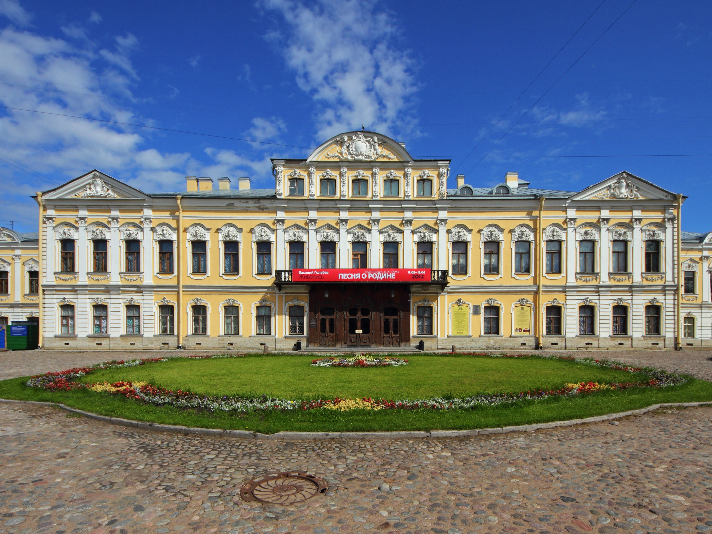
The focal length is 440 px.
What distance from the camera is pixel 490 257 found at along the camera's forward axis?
28914mm

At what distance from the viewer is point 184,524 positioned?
15.8 ft

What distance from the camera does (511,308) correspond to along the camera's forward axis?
28563 mm

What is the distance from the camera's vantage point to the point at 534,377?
14150mm

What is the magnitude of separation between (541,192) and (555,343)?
10.9m

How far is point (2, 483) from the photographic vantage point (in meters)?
5.93

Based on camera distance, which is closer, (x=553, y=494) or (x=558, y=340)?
(x=553, y=494)

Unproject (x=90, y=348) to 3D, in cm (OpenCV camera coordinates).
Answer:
(-1732, 535, 2872)

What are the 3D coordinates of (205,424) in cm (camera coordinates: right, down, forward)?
(-292, 306, 853)

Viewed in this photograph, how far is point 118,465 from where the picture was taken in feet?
21.8

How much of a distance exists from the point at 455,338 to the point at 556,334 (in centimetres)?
663

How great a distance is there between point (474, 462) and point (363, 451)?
1.81 meters

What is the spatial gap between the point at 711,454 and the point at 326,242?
2407cm

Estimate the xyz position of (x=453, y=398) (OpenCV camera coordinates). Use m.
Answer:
(2.34, 3.12, 10.31)

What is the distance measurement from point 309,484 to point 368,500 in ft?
2.97

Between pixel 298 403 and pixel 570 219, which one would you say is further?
pixel 570 219

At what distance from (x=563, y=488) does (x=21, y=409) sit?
11.8 metres

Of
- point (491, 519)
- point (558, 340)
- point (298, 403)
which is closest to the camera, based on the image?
point (491, 519)

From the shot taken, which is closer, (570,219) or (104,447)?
(104,447)

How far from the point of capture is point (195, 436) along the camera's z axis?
8.19 meters

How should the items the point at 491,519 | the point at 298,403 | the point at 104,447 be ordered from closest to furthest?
the point at 491,519 → the point at 104,447 → the point at 298,403

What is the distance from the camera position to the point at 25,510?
5.16m

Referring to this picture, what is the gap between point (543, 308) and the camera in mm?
28461
